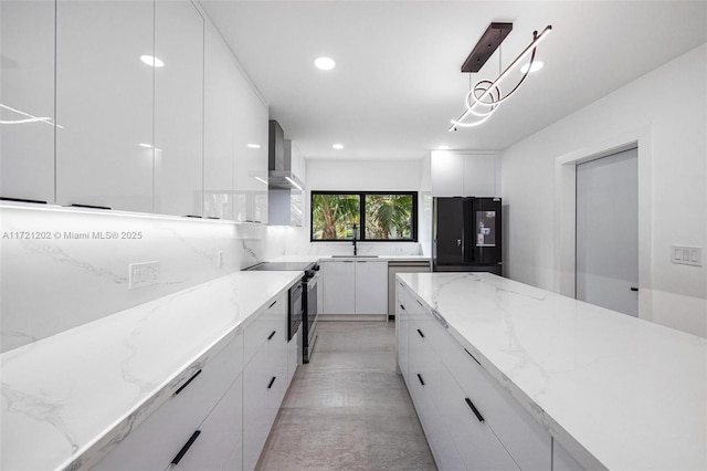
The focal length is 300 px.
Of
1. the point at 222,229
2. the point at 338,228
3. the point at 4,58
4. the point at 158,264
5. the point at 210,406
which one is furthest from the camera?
the point at 338,228

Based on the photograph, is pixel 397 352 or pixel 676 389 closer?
pixel 676 389

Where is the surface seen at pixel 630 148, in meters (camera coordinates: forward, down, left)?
(2.60, -0.75, -2.39)

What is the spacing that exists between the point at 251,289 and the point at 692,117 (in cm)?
315

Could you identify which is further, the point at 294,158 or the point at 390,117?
the point at 294,158

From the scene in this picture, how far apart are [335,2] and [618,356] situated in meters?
1.93

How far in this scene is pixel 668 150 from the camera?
2176mm

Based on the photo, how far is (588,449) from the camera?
0.52 meters

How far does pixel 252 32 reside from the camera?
5.96 ft

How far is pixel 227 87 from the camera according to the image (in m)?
1.94

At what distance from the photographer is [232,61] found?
6.63 ft

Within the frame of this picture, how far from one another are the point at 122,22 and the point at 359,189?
4.08m

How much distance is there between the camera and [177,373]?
0.78m

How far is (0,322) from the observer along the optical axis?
89cm

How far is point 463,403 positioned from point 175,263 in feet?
5.35

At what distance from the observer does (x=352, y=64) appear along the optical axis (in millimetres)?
2135

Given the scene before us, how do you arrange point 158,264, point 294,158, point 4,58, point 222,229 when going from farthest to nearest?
point 294,158
point 222,229
point 158,264
point 4,58

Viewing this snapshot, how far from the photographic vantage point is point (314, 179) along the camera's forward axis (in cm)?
495

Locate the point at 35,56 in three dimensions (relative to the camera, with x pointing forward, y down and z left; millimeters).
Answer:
(750, -445, 793)

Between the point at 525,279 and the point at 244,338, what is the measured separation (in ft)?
12.4

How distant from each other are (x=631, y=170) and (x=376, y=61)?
7.87 ft

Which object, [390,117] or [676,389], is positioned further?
[390,117]

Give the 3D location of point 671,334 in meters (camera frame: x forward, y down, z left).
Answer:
(1.11, 0.36, -1.17)
